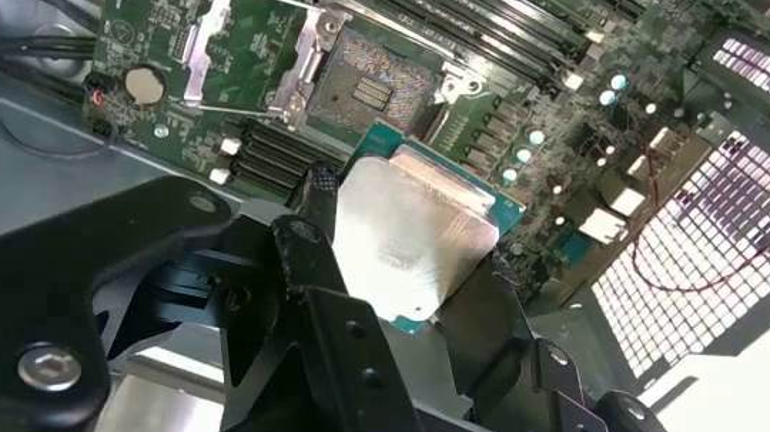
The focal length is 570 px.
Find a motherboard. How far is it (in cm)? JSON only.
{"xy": [529, 53], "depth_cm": 29.3}
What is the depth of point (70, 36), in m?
0.310
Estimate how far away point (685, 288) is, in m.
0.268
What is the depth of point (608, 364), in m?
0.296
